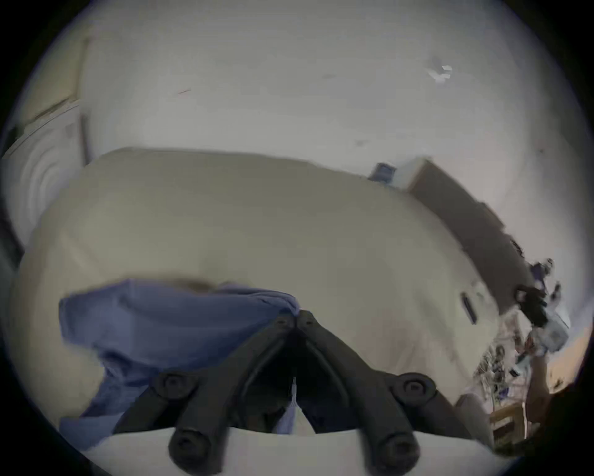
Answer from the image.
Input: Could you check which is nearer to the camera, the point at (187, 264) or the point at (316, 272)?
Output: point at (187, 264)
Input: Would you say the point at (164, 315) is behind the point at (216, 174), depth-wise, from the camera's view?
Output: Nope.
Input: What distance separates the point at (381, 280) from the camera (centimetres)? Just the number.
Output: 42.7
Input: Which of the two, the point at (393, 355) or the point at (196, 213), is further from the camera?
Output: point at (196, 213)
